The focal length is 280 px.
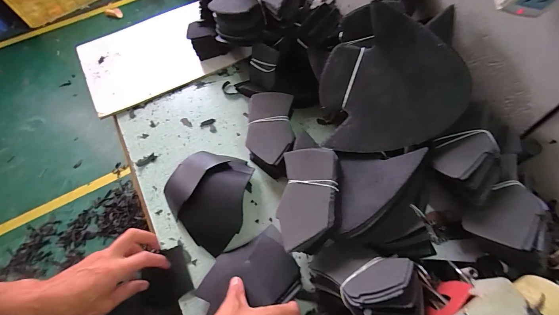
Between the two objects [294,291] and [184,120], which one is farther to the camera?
[184,120]

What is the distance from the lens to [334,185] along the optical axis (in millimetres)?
393

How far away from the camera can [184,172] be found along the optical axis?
1.602 ft

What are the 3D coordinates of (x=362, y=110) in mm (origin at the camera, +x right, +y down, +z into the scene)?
(119, -68, 410)

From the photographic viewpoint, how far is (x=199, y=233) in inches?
17.51

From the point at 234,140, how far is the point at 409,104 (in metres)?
0.29

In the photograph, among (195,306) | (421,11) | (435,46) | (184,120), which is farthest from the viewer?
(184,120)

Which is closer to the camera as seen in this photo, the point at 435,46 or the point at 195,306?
the point at 435,46

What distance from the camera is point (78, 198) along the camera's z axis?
1234 mm

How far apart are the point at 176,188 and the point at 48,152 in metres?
1.28

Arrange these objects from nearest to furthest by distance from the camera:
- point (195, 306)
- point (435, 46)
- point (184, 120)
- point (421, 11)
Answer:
1. point (435, 46)
2. point (195, 306)
3. point (421, 11)
4. point (184, 120)

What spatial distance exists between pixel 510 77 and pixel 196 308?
54.4cm

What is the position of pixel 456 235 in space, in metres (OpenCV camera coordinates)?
(0.247, 0.110, 0.398)

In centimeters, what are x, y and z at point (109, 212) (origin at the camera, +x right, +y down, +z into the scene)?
(-73.0, 23.4, 121.9)

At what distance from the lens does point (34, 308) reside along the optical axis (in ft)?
1.08

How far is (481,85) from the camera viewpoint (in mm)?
427

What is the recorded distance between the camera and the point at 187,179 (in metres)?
0.48

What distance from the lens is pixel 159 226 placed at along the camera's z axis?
454 mm

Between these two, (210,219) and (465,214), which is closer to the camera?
(465,214)

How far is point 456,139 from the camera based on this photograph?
15.22 inches

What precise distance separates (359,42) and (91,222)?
1278 millimetres

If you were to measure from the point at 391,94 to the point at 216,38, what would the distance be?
1.172 ft

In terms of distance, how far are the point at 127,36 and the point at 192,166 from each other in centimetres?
35.1
